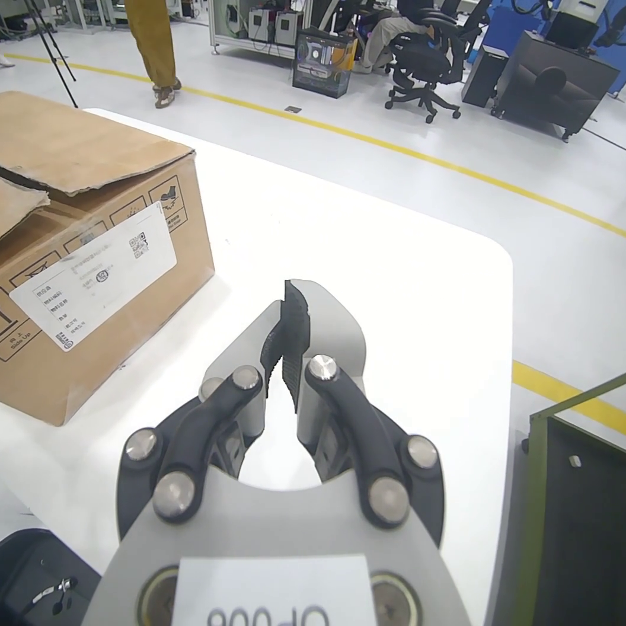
- I need to know which of the box and the white label is farther from the camera.
- the white label
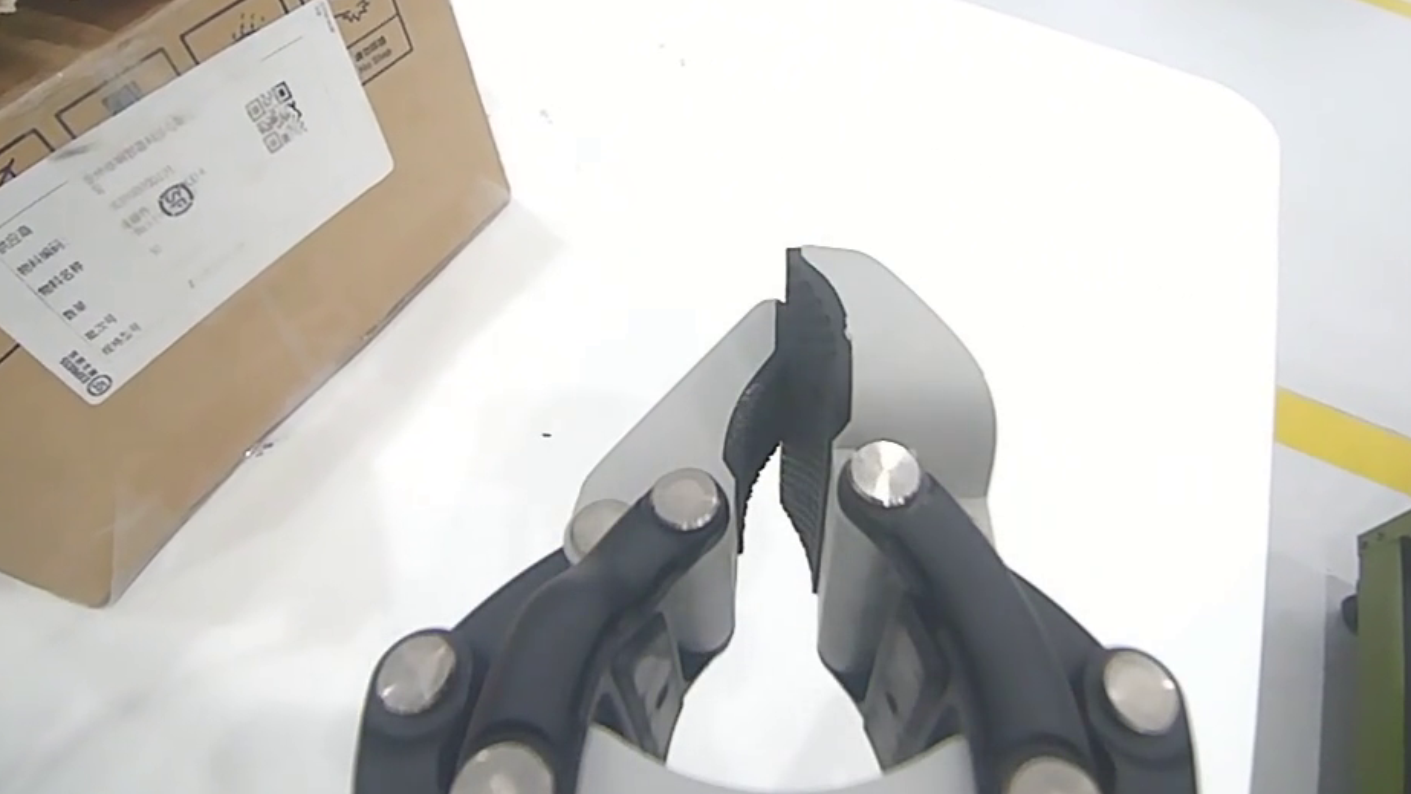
- I need to know which of the white shipping label and the cardboard box is farther from the camera.
- the cardboard box
